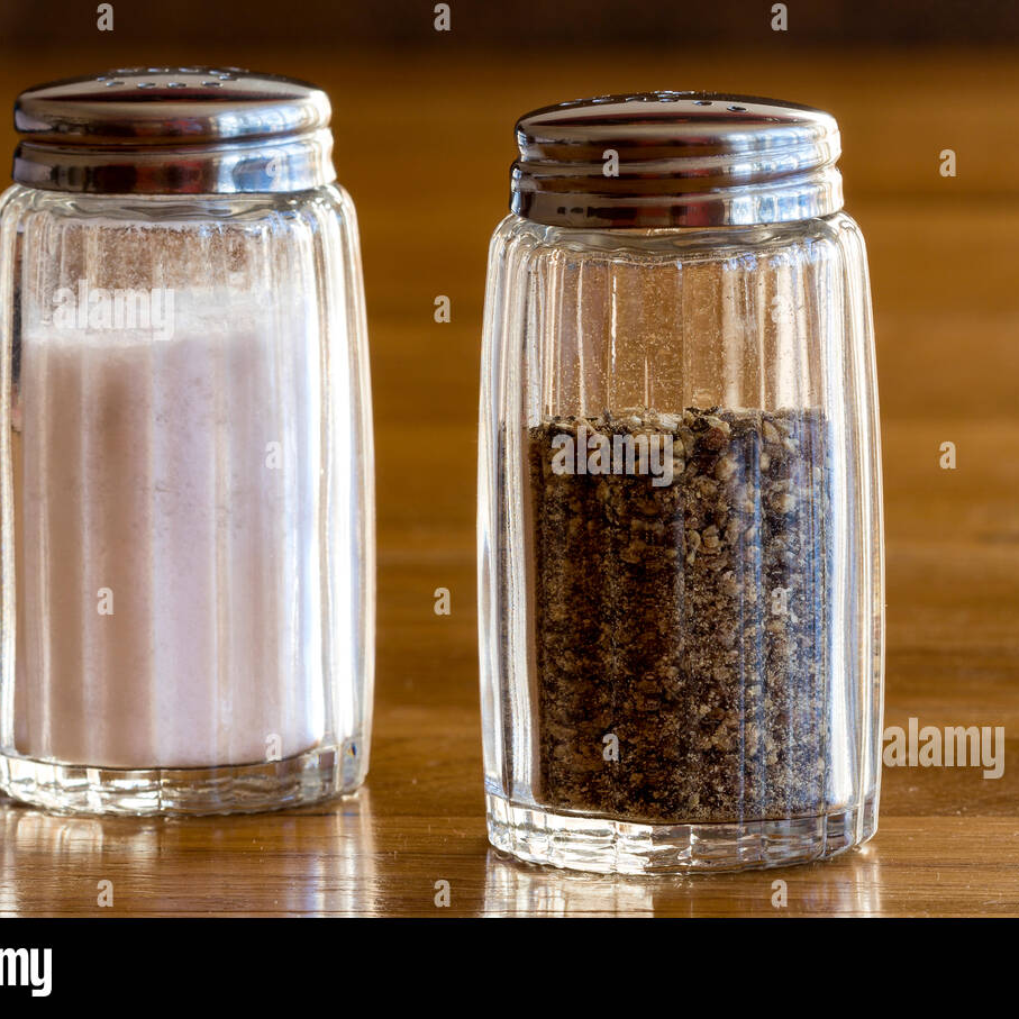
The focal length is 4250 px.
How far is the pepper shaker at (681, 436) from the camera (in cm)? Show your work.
Opposite edges: (681, 92), (681, 873)
Physical span ≈ 8.4 cm
Span in pixels = 873 - 92 = 781 px
Depth = focal length × physical span / span in pixels = 4250 × 8.4 / 781 = 45.7 cm
